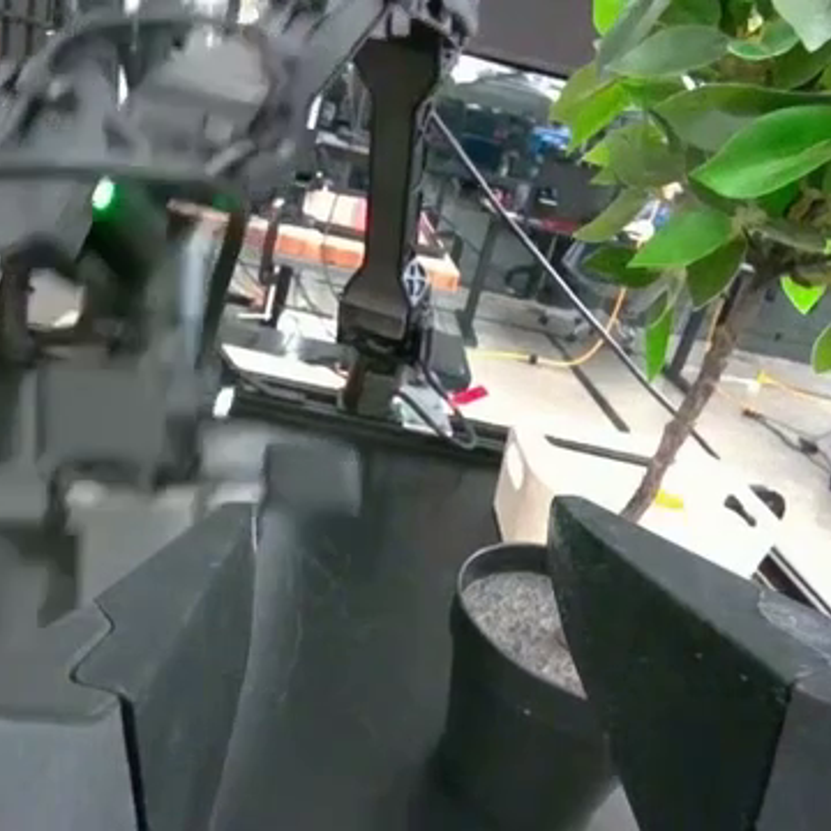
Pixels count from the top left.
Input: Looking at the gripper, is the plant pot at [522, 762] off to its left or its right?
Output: Right
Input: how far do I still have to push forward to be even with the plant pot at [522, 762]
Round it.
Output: Approximately 16 centimeters
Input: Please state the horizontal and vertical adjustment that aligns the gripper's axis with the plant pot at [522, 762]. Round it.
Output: 7 centimeters right, then 20 centimeters down
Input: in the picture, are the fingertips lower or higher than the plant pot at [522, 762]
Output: Higher
